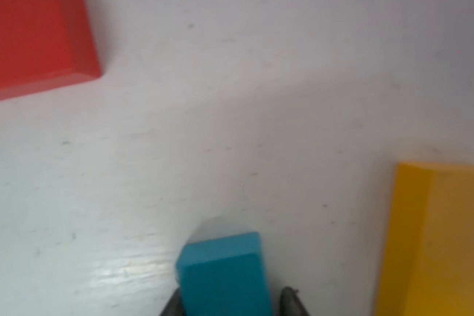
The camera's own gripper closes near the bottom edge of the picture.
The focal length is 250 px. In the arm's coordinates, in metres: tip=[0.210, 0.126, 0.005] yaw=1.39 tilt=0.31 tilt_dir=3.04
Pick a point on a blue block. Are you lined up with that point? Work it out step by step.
Blue block: pixel (226, 299)
Spot straight below the gripper: (240, 304)
Gap right in the picture: about -0.005 m
Gap up in the picture: about 0.013 m
Picture right, in the arm's axes = (cos(yaw), sin(yaw)) = (cos(1.39), sin(1.39)) = (0.180, 0.984)
Picture up, in the arm's axes = (-sin(yaw), cos(yaw)) = (-0.984, 0.180)
Move = gap right * picture right + gap up * picture up = -0.005 * (0.180, 0.984) + 0.013 * (-0.984, 0.180) = (-0.014, -0.003) m
New position = tip + move = (0.210, 0.126) + (-0.014, -0.003) = (0.196, 0.123) m
Distance to move = sqrt((-0.014)^2 + (-0.003)^2) = 0.014 m
Lined up (within 0.02 m)? 0.014 < 0.02, so yes
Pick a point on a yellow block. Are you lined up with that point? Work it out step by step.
Yellow block: pixel (452, 202)
Spot straight below the gripper: (240, 304)
Gap right in the picture: about 0.061 m
Gap up in the picture: about 0.043 m
Picture right, in the arm's axes = (cos(yaw), sin(yaw)) = (cos(1.39), sin(1.39)) = (0.180, 0.984)
Picture up, in the arm's axes = (-sin(yaw), cos(yaw)) = (-0.984, 0.180)
Move = gap right * picture right + gap up * picture up = 0.061 * (0.180, 0.984) + 0.043 * (-0.984, 0.180) = (-0.031, 0.068) m
New position = tip + move = (0.210, 0.126) + (-0.031, 0.068) = (0.179, 0.194) m
Distance to move = sqrt((-0.031)^2 + 0.068^2) = 0.075 m
Lined up (within 0.02 m)? 0.075 >= 0.02, so no
